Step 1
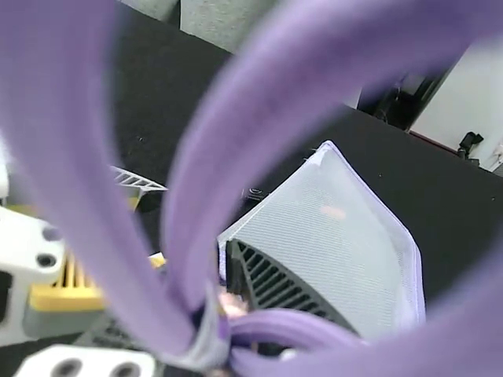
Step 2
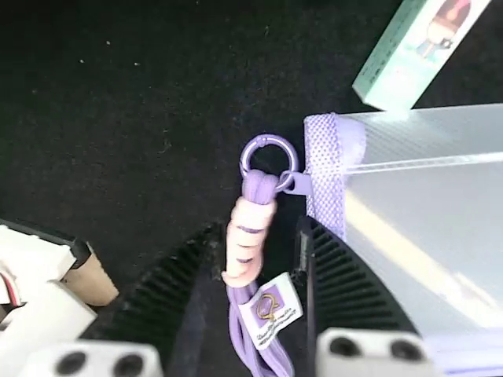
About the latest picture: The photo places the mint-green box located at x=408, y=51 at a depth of 5in.
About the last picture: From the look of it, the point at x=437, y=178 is 6in from the camera.
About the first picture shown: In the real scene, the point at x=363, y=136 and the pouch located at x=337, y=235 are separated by 6in, point to point.
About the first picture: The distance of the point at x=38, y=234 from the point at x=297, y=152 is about 11in.
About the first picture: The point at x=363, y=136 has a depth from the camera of 16in.
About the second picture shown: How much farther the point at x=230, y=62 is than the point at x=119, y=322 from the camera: 2in.
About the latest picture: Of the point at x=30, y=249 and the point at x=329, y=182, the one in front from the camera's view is the point at x=329, y=182.
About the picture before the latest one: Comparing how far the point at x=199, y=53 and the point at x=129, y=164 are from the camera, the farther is the point at x=199, y=53.
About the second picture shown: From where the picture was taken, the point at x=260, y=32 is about 5in away.
